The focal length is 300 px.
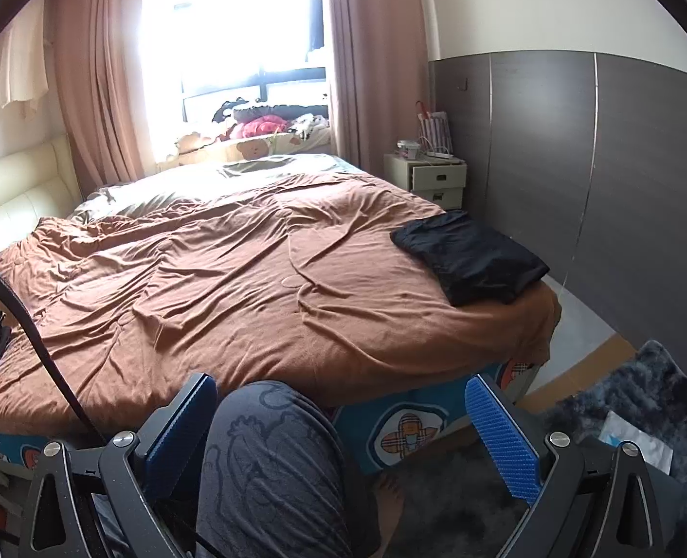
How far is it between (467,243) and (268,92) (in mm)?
2598

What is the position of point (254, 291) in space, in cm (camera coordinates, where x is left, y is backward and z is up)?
(16.3, -54.0, -2.1)

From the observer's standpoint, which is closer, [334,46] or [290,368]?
[290,368]

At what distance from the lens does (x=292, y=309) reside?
1.625 feet

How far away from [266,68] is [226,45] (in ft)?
1.531

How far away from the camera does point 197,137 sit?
1743 mm

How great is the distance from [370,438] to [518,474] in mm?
460

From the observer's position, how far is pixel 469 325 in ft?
1.524

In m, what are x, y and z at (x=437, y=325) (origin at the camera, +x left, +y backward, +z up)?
(-0.146, -0.457, -0.071)

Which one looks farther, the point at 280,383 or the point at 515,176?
the point at 515,176

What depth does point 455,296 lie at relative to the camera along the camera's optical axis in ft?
1.640

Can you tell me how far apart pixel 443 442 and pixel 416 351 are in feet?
1.329

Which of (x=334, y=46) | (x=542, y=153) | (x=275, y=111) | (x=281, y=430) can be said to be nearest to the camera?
(x=281, y=430)

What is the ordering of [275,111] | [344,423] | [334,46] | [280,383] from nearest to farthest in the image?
[280,383] < [344,423] < [334,46] < [275,111]

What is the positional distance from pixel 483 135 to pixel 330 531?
5.913ft

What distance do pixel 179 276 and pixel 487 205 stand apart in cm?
162.1

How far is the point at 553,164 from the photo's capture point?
3.531 feet

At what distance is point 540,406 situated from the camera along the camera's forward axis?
0.715 metres

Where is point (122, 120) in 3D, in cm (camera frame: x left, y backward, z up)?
(141.1, -137.2, 104.4)

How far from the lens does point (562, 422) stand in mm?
650

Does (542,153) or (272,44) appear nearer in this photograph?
(542,153)

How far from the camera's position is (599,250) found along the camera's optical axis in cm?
95.5

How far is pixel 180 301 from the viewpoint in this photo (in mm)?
516
